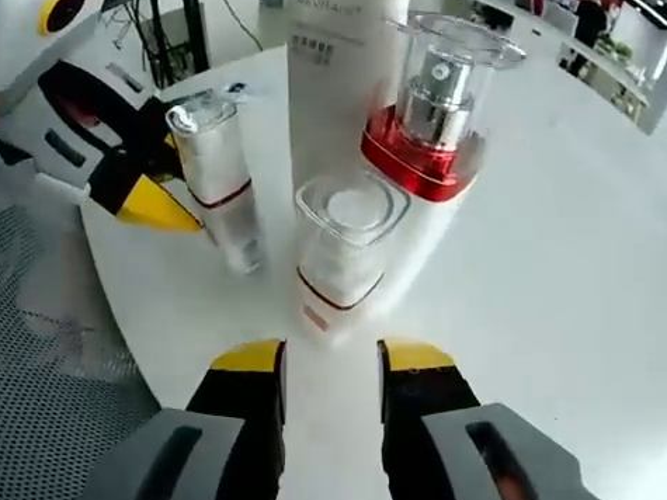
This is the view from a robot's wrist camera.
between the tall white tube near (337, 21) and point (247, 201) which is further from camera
point (247, 201)

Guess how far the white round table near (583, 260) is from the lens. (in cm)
22.3

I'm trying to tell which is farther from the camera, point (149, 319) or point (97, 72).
point (149, 319)

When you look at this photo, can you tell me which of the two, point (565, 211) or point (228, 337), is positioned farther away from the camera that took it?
point (565, 211)

